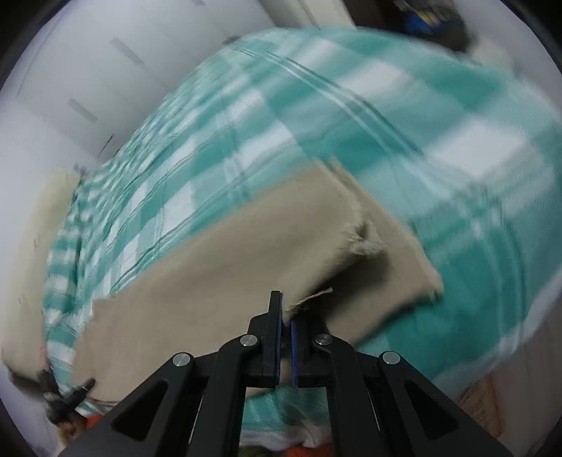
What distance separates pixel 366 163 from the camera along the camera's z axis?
0.533 feet

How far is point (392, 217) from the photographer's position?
131 millimetres

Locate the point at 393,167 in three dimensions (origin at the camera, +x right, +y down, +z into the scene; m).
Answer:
(0.086, -0.059, 0.148)

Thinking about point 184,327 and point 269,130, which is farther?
point 269,130

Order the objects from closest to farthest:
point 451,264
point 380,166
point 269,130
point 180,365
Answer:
point 180,365
point 451,264
point 380,166
point 269,130

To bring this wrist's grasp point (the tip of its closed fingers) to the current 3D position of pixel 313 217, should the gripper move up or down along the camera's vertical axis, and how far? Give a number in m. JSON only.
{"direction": "up", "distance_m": 0.053}

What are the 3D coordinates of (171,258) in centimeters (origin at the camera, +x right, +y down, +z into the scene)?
(-13.3, 2.0, 22.8)

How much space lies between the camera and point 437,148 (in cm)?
13.2

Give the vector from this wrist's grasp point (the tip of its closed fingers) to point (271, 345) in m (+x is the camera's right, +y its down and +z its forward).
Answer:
(-0.006, 0.005, -0.049)

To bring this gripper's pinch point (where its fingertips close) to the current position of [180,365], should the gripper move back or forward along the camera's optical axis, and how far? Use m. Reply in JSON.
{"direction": "back", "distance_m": 0.067}

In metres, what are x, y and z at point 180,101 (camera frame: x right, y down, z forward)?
(-0.454, -0.608, 0.717)

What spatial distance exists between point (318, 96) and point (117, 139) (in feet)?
8.242

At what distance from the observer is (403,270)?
11.4cm

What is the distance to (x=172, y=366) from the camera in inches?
2.38

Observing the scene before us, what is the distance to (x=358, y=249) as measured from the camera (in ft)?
0.361

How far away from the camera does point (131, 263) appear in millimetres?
323

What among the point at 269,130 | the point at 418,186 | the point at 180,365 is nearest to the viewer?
the point at 180,365

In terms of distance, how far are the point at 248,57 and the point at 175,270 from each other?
0.747 m

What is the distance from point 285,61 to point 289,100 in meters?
0.186

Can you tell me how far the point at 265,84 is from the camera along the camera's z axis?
336 mm

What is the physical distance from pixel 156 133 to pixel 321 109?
75.5 cm

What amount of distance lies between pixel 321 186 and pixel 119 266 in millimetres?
435

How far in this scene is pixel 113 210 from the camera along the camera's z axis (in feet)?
1.844

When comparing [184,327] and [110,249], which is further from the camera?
[110,249]

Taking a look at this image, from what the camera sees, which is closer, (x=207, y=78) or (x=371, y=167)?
(x=371, y=167)

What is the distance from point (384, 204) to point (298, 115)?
0.581 feet

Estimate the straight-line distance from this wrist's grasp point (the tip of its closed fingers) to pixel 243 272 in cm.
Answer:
5.1
